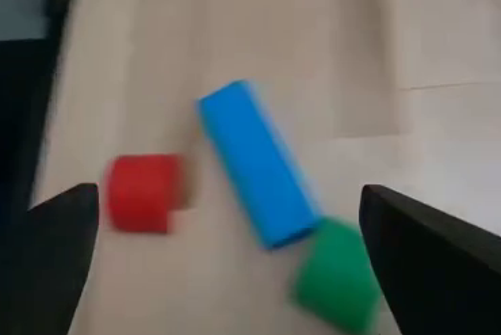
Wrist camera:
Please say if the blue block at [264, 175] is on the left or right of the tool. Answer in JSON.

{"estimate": "right"}

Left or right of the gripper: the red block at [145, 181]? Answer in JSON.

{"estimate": "left"}

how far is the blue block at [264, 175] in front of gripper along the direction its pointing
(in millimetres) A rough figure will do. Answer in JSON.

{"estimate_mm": 68}

